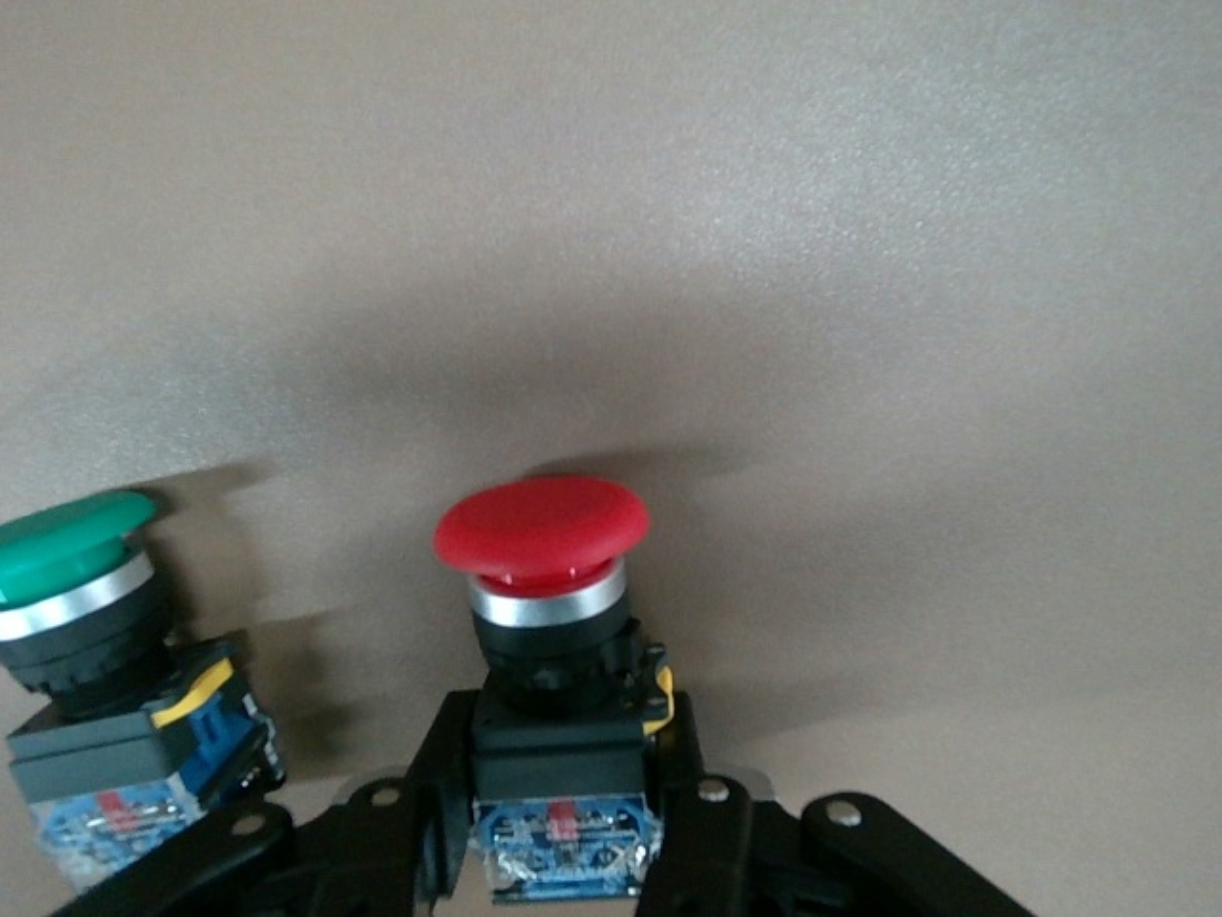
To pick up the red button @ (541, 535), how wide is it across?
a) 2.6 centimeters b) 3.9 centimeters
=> b)
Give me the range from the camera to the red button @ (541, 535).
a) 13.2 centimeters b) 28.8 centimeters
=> a)
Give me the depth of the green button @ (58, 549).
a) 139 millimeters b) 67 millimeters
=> a)
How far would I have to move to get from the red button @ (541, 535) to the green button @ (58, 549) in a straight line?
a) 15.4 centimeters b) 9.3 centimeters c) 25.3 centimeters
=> b)
